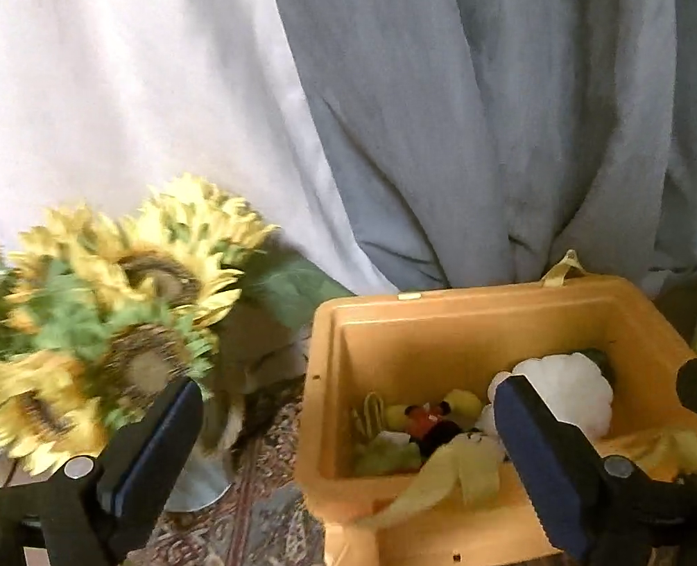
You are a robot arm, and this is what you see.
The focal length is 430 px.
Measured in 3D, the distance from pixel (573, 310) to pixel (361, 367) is 20 cm.
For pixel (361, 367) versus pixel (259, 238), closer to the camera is pixel (259, 238).
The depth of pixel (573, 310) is 36 cm.
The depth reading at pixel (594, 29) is 27 cm.
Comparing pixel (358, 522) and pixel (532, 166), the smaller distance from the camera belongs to pixel (358, 522).
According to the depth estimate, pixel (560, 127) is 33 cm from the camera.
